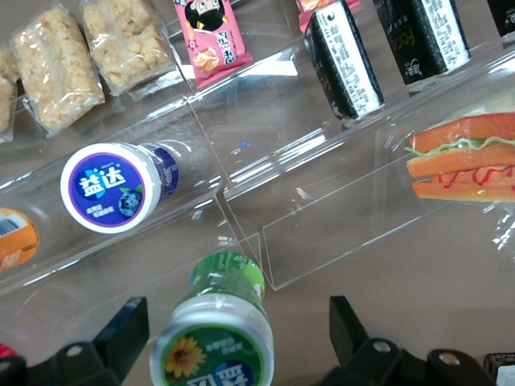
> If the arm swaps the places of the green gum @ 216,338 and the blue-lidded bottle @ 113,187, which way does the blue-lidded bottle @ 113,187 travel in the image, right or left? Answer in JSON.
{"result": "right"}
> Scanning the photo from right to left, which object comes up first: the blue-lidded bottle @ 113,187 or the green gum @ 216,338? Answer in JSON.
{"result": "the green gum"}
